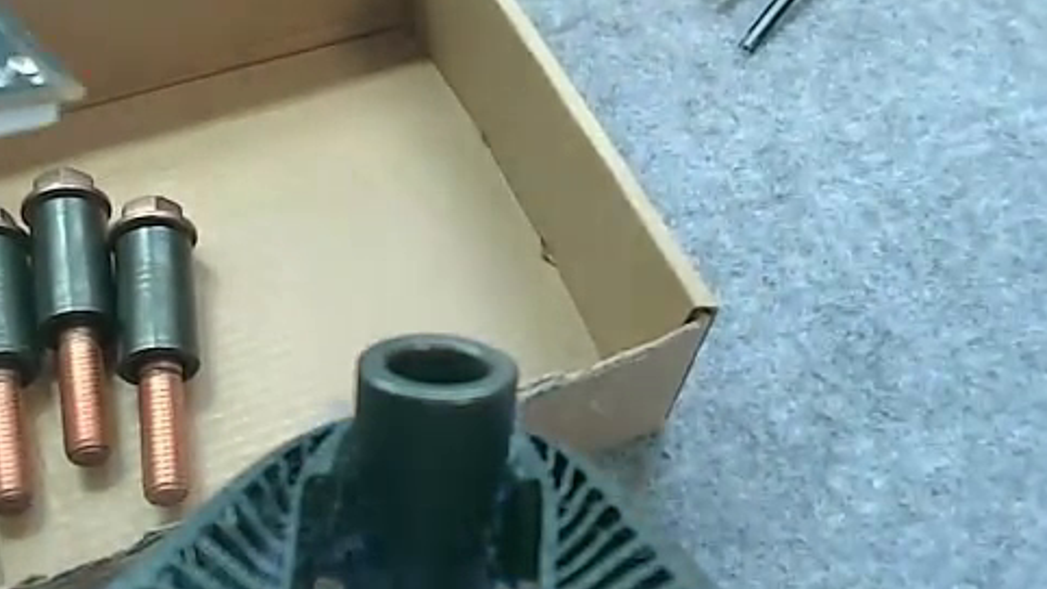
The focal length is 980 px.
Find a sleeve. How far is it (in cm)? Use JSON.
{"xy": [429, 487], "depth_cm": 11.1}
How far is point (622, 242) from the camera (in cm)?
21.1
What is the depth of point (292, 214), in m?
0.26
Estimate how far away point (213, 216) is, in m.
0.26
